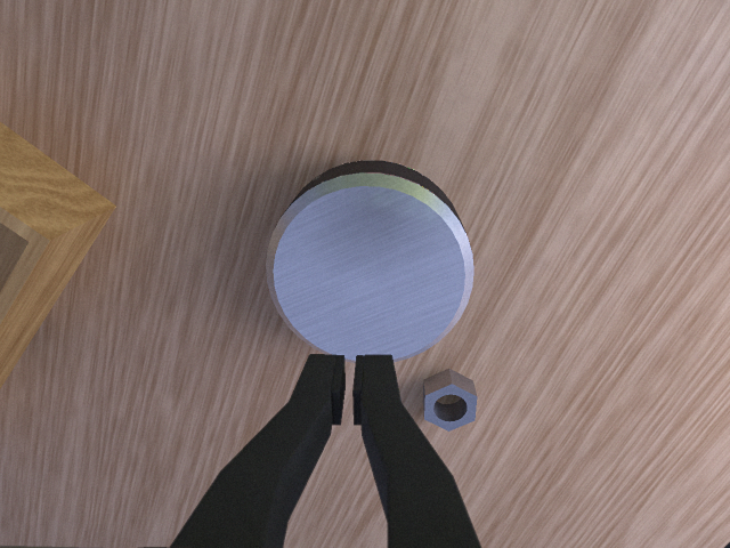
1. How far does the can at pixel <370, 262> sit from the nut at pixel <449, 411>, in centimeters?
approx 10.8 centimeters
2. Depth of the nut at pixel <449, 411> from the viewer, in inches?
About 10.0 inches.
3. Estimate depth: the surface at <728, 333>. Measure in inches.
That's 9.2 inches.
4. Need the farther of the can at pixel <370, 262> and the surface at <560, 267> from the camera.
the surface at <560, 267>
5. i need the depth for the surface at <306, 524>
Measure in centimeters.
Close to 30.2 centimeters.
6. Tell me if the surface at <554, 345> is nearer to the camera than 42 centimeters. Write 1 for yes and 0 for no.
1
